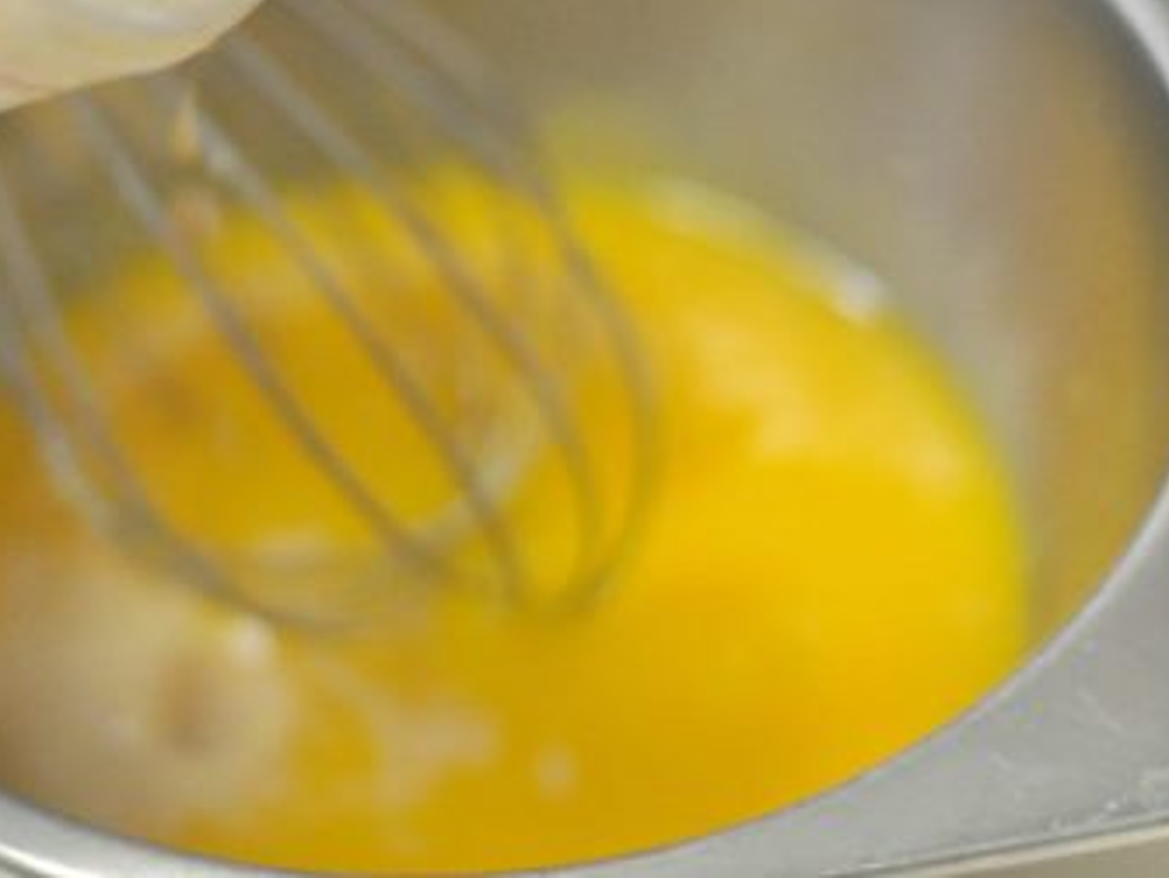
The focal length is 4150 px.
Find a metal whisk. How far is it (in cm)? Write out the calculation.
Pixel: (306, 313)
Opposite edges: (12, 117), (628, 529)
Size in the image = sqrt((628 - 12)^2 + (529 - 117)^2) = 741 px
True size: about 7.5 cm
Distance = focal length * true size / size in the image = 4150 * 7.5 / 741 = 42.0 cm
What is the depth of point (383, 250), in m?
0.44
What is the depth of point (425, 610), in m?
0.40
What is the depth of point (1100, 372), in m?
0.37
